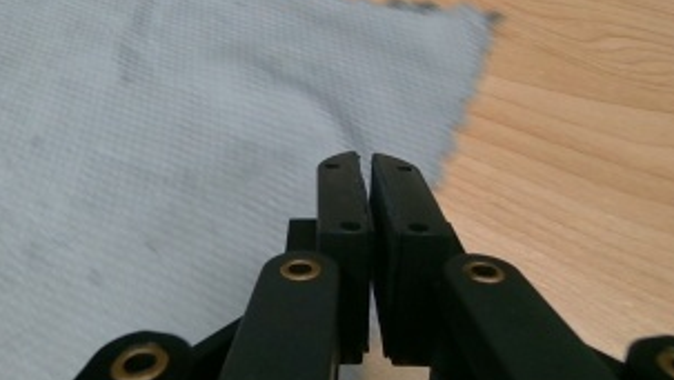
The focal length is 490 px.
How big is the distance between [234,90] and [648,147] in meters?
0.142

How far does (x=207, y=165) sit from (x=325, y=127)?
4.1 cm

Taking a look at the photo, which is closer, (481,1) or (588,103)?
(588,103)

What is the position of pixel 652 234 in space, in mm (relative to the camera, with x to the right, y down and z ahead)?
(93, 13, 144)

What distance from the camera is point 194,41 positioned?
0.613 ft

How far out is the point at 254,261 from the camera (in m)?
0.140

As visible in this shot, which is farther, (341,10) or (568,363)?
(341,10)

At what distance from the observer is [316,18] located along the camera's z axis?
19.4 cm

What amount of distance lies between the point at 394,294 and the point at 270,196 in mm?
79

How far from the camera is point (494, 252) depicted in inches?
5.55

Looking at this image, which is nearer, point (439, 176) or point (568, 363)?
point (568, 363)

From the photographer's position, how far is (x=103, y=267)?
0.452ft

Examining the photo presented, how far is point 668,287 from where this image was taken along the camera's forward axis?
0.135 m

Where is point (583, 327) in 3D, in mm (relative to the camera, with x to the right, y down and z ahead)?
(64, 36, 128)

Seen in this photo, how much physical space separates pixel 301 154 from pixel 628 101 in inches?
4.62

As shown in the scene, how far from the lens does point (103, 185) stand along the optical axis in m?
0.150

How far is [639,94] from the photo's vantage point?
0.174 m

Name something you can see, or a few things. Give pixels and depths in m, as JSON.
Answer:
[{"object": "cloth", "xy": [121, 134], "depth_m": 0.161}]
